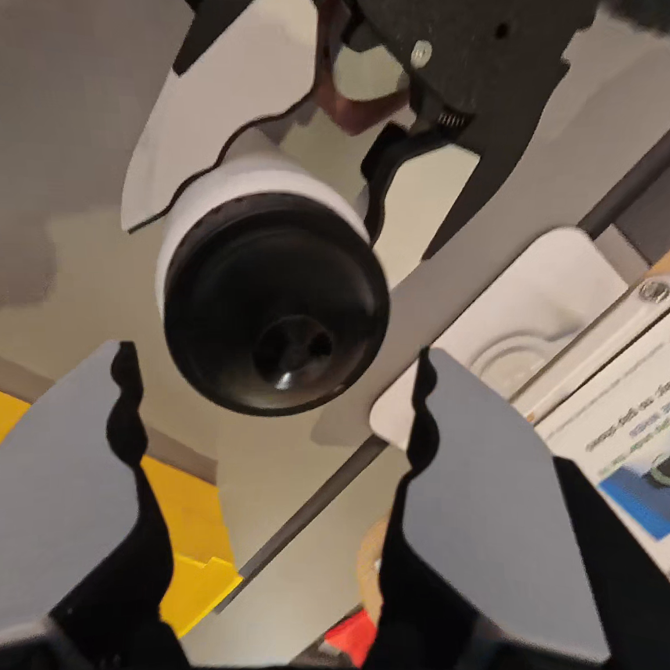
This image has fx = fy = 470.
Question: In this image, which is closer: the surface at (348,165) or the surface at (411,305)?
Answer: The surface at (348,165) is closer.

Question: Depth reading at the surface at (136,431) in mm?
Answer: It's 92 millimeters away.

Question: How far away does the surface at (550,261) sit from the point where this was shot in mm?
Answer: That's 394 millimeters.

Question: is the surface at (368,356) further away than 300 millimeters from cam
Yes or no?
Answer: No.

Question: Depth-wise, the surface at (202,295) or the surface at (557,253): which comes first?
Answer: Going with the surface at (202,295).

